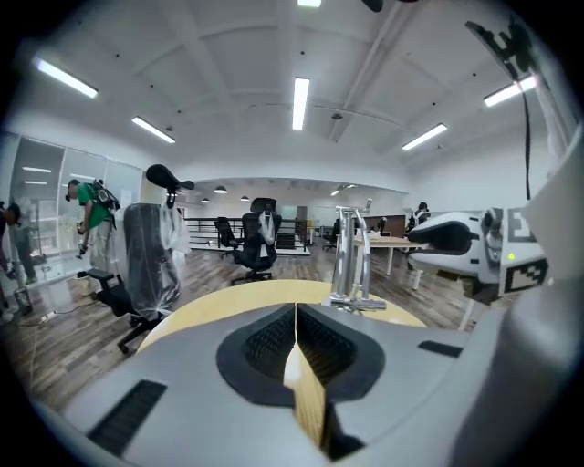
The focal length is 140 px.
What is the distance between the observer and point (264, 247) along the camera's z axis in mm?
1671

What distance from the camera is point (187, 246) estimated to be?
803 millimetres

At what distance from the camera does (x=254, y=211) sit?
59.42 inches

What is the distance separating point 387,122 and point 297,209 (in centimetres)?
409.3

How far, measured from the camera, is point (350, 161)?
355.5 centimetres

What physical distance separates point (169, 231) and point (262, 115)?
375.6cm

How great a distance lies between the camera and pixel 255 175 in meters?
3.543

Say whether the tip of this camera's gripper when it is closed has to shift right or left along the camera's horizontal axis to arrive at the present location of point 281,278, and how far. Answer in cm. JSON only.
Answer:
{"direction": "left", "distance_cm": 21.6}

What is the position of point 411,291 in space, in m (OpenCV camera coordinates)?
(1.807, 0.863, 1.634)

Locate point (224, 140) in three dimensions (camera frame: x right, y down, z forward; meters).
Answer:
(-2.091, -2.832, 3.384)

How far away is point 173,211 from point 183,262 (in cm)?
278.3

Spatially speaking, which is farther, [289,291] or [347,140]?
[347,140]

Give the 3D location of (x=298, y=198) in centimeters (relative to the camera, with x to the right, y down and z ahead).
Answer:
(20.1, -149.4, 544.5)

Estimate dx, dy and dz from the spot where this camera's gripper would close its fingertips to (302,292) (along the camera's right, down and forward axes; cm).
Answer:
(2.0, 13.5, 32.2)

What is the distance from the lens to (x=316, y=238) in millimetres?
5661

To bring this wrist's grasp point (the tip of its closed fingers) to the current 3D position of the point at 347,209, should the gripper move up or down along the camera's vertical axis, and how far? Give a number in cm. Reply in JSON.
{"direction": "up", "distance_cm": 9.8}

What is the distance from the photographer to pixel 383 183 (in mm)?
3595

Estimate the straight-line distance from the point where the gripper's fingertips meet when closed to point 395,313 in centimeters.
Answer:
36.1

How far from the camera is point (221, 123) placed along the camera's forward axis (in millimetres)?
2960

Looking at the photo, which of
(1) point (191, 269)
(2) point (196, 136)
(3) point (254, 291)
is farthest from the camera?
(2) point (196, 136)

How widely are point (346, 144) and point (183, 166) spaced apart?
5.112 meters

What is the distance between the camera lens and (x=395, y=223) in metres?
4.575

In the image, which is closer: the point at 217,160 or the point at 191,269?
the point at 191,269

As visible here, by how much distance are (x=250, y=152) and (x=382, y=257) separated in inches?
194.57

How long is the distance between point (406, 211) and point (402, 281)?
3112 mm

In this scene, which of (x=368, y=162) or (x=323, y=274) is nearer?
(x=323, y=274)

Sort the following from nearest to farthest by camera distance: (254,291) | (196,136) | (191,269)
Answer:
(254,291), (191,269), (196,136)
